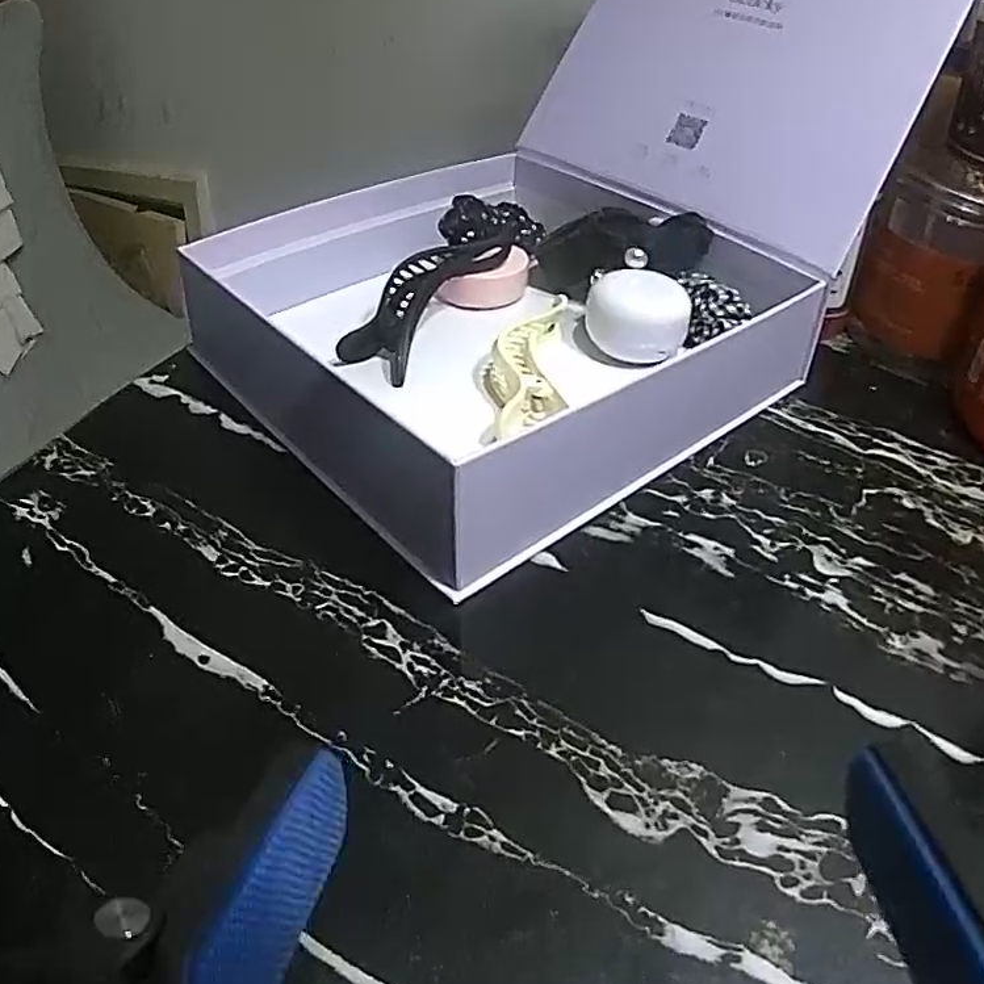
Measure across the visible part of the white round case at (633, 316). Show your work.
Physical span ≈ 5.1 cm
Edges: (584, 308), (689, 326)
Span in the image = √((689 − 584)² + (326 − 308)²) = 107 px
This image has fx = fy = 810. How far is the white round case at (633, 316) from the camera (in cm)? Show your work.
Distance from the camera = focal length × physical span ÷ span in the image = 810 × 5.1 ÷ 107 = 38.6 cm
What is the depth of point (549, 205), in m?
0.46
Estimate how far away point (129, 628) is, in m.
0.25
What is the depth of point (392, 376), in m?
0.36
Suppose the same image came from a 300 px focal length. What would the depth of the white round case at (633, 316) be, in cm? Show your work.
Distance from the camera = focal length × physical span ÷ span in the image = 300 × 5.1 ÷ 107 = 14.3 cm
